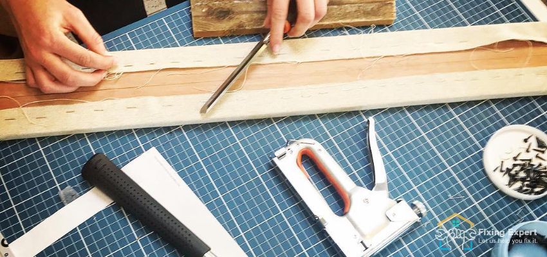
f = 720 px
**Question:** depth from camera for the spot at (477, 65)
(in millimetres) Answer in JSON.
**Answer:** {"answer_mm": 897}

**Question:** At what distance from the camera does the metal tool blade at pixel (233, 76) appear (millimetres)? Answer in JSON.
**Answer:** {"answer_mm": 853}

**Question:** Compute the depth of the orange grip on staple gun at pixel (326, 175) in camera coordinates. (in millimetres) Answer in JSON.
**Answer:** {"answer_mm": 835}

**Question:** Does the staple gun handle at pixel (376, 160) lie beyond 2000 mm of the camera? Answer in JSON.
**Answer:** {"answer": false}

**Question:** Would you say the spot at (190, 67) sits under 500 mm away from the camera? Answer in JSON.
**Answer:** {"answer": false}

**Question:** How far are the spot at (477, 65) and the metal tool blade at pixel (233, 76) from each other (millimetres)? Answer in JSON.
**Answer:** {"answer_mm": 305}

